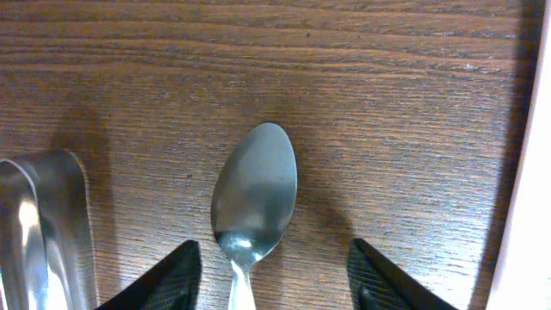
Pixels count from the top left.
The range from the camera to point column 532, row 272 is 4 inches.
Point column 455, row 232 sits 4 inches from the camera.
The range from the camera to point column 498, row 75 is 3 inches.
